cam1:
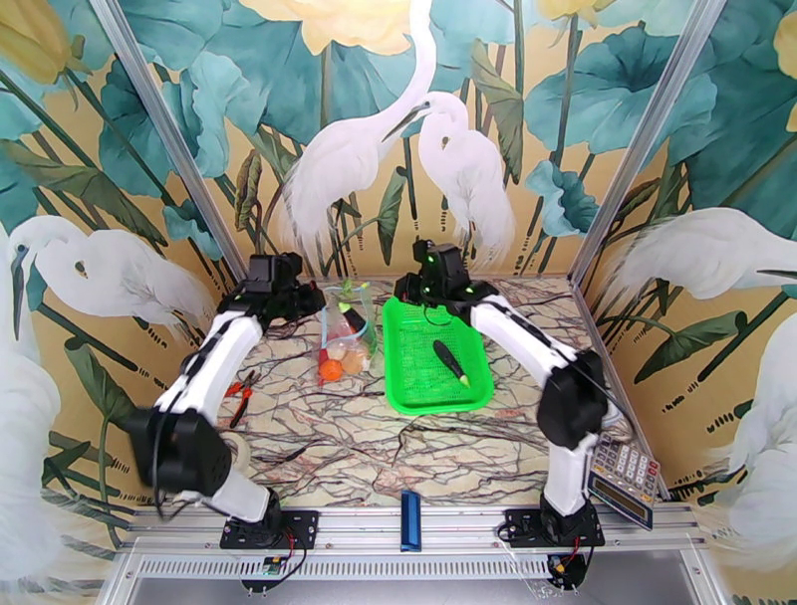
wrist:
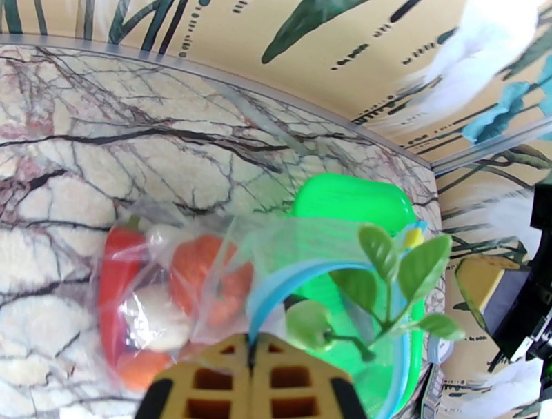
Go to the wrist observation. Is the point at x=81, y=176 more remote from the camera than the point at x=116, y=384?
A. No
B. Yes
B.
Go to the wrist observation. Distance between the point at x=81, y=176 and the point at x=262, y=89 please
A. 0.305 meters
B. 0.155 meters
A.
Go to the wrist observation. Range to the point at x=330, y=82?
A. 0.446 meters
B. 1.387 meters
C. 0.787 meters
A.
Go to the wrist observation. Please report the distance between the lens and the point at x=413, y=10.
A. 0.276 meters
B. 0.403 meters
A.
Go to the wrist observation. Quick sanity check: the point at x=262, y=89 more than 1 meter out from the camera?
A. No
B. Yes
A.
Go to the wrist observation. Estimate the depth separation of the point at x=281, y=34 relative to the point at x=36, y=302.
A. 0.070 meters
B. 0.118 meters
B.
